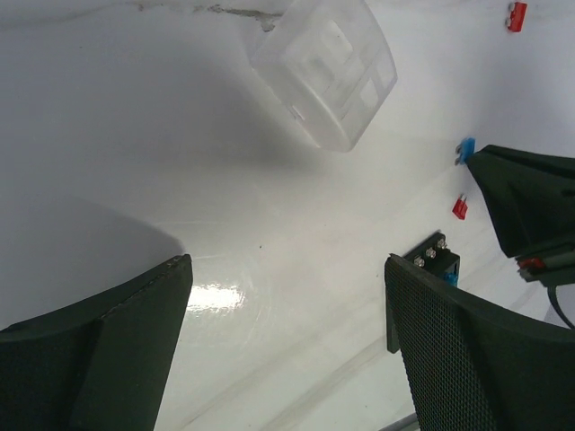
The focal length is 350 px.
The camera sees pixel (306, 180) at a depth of 18.3 cm.
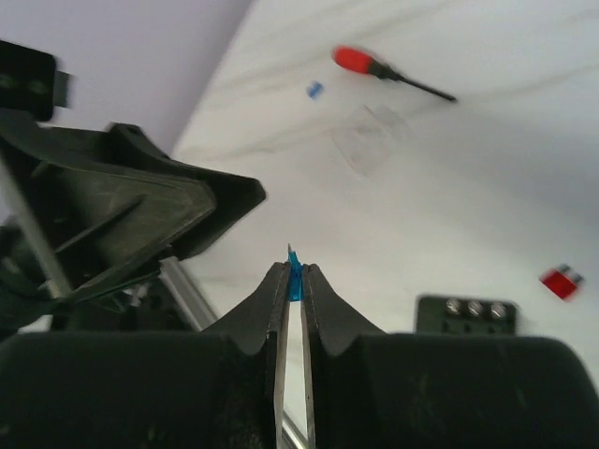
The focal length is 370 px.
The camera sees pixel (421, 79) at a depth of 35.4 cm.
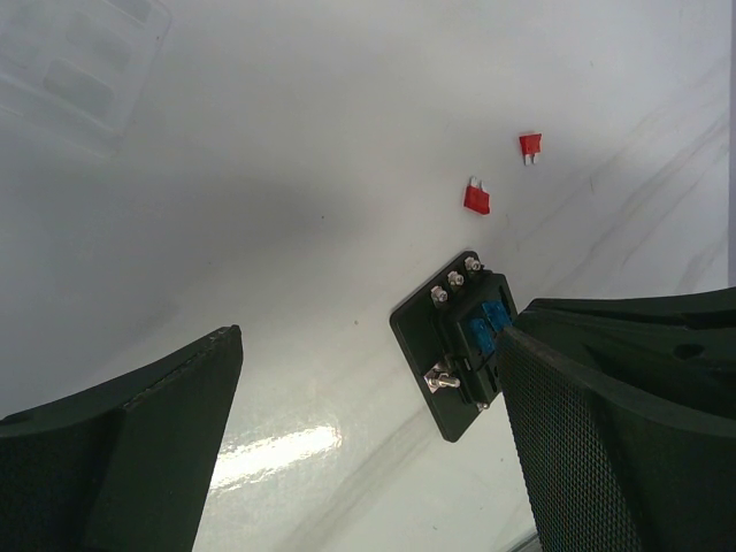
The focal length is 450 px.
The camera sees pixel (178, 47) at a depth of 16.1 cm.
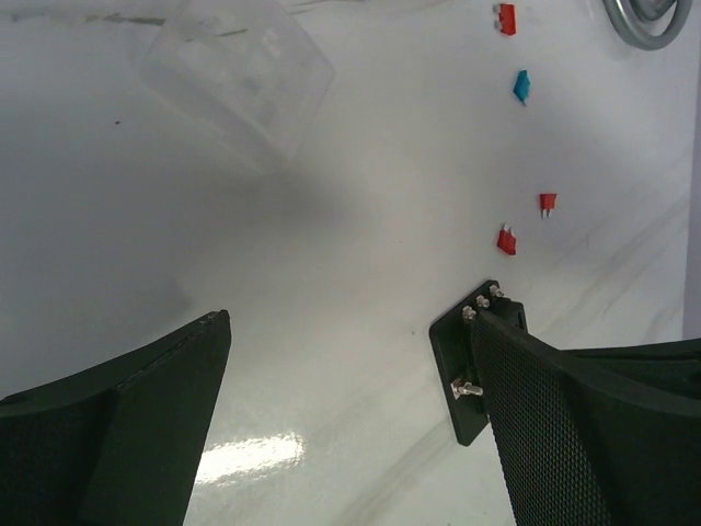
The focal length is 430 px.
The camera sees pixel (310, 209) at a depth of 19.2 cm.
